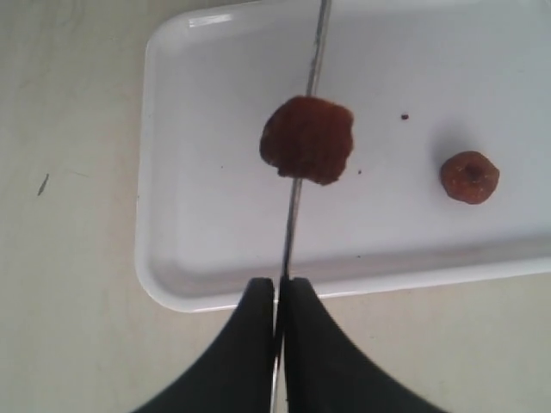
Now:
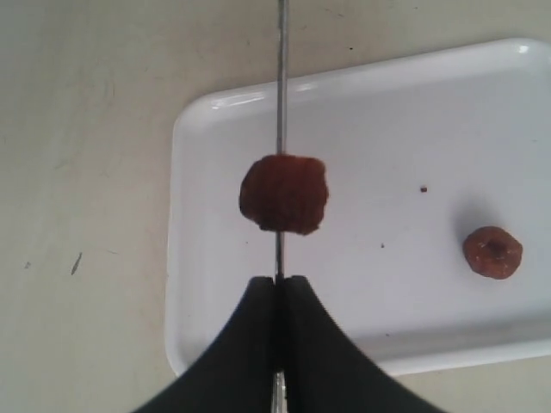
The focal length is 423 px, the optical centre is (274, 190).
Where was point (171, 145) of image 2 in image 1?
[143, 67]
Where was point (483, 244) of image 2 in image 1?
[461, 168]
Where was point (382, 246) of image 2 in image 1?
[360, 172]
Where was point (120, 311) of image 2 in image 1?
[90, 233]
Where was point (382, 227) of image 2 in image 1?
[361, 153]
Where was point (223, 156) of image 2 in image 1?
[198, 79]
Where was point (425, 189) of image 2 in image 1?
[406, 116]
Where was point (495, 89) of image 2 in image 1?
[484, 15]
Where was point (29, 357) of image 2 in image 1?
out of view
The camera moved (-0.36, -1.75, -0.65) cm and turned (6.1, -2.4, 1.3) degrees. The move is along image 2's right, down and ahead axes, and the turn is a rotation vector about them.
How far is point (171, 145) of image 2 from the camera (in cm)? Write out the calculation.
In image 1: (143, 67)
Lens distortion: small
Corrected for the turn = (143, 67) rotated by (-6.1, 2.4, -1.3) degrees = (163, 118)
Disparity in y = 118 - 145 = -27 px
Pixels from centre = 118 - 190 = -72 px
Depth = (focal length · move down - pixels from centre · move ahead) / disparity = (423 · (-1.75) - (-72) · (-0.65)) / (-27) = (-740.25 - 46.8) / (-27) = -787.05 / (-27) = 29.1 cm
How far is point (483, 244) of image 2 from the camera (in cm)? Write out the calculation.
In image 1: (461, 168)
Lens distortion: small
Corrected for the turn = (461, 168) rotated by (-6.1, 2.4, -1.3) degrees = (482, 209)
Disparity in y = 209 - 244 = -35 px
Pixels from centre = 209 - 190 = 19 px
Depth = (focal length · move down - pixels from centre · move ahead) / disparity = (423 · (-1.75) - 19 · (-0.65)) / (-35) = (-740.25 - (-12.35)) / (-35) = -727.9 / (-35) = 20.8 cm
